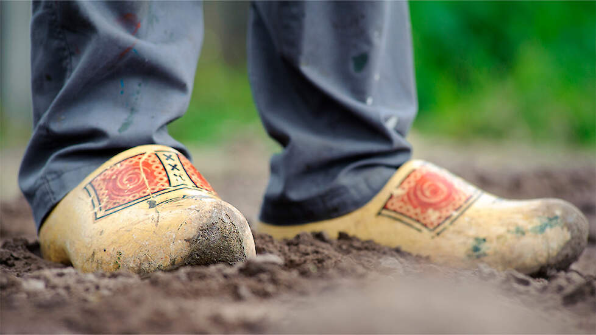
The length of the yellow wooden clog @ 460,223 is what? A rough figure will do.

about 285 millimeters

